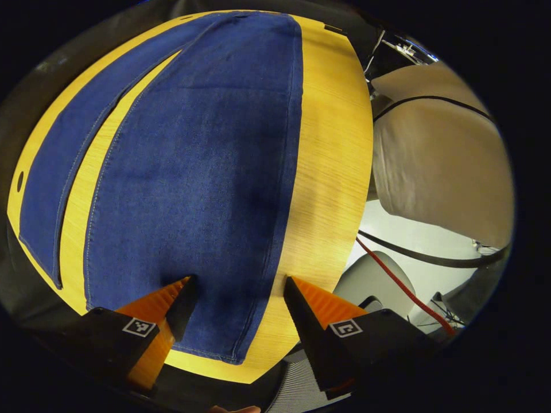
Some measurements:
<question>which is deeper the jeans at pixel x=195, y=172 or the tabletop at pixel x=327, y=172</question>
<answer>tabletop</answer>
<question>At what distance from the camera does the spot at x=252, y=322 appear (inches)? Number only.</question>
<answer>5.3</answer>
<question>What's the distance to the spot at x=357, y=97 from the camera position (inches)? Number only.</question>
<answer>7.3</answer>
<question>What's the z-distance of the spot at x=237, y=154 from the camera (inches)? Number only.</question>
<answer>5.8</answer>
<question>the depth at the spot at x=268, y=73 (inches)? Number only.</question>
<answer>6.5</answer>
